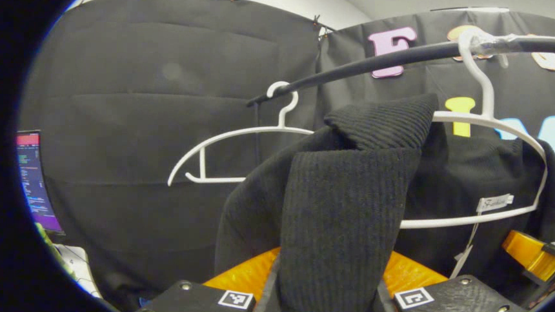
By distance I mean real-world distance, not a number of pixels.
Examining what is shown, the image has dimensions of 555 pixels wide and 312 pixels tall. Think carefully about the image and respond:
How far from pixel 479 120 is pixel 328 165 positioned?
0.136 meters

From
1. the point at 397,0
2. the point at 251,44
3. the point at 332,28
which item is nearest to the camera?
the point at 251,44

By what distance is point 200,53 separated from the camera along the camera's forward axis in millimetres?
862

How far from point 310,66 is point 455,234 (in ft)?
4.358

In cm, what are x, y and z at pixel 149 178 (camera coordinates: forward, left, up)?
(74.1, 54.6, -11.3)

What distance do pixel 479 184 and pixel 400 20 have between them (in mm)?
1244

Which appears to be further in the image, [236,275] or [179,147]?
[179,147]

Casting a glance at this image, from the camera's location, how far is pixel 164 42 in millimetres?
763

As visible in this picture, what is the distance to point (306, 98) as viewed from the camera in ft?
3.912

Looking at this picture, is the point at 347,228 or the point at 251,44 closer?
the point at 347,228

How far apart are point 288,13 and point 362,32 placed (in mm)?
567

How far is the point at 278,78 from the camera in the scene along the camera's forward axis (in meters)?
1.088

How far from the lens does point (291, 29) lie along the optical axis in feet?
3.782

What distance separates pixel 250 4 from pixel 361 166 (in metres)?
1.472

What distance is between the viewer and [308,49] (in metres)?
1.214

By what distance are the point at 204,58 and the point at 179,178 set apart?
0.645 metres

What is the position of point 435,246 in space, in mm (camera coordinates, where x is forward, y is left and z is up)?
(137, -144, -106)

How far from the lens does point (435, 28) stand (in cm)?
62.8

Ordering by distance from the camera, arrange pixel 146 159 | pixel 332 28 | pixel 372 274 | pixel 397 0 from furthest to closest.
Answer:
1. pixel 397 0
2. pixel 332 28
3. pixel 146 159
4. pixel 372 274

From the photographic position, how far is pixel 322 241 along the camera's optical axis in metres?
0.079

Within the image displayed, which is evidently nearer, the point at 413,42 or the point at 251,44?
the point at 413,42

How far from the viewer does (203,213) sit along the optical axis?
865 millimetres

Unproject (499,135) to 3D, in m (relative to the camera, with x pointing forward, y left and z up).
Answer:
(0.435, -0.839, 0.073)
